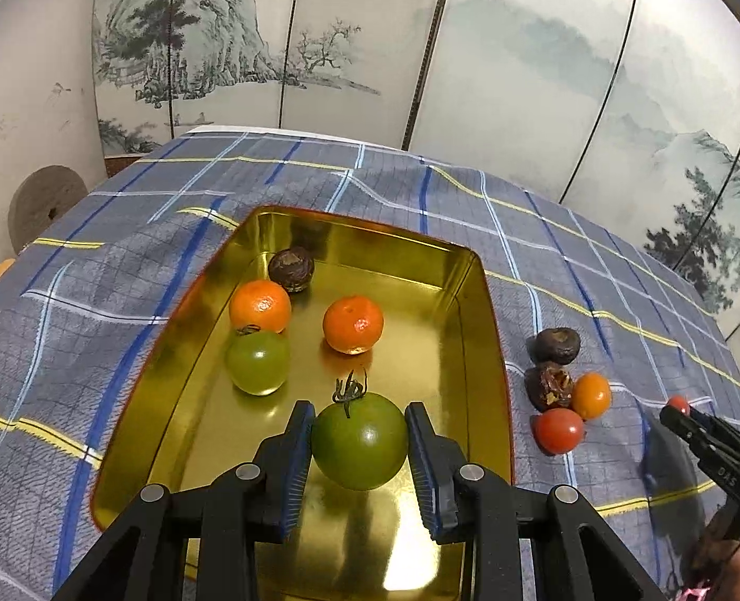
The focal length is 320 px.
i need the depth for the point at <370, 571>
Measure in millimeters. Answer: 117mm
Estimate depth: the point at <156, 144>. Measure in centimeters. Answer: 106.5cm
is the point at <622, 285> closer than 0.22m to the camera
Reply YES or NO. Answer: NO
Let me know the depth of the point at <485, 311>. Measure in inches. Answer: 7.9in
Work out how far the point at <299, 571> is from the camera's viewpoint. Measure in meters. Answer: 0.111m
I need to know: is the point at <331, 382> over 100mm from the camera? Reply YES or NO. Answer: YES
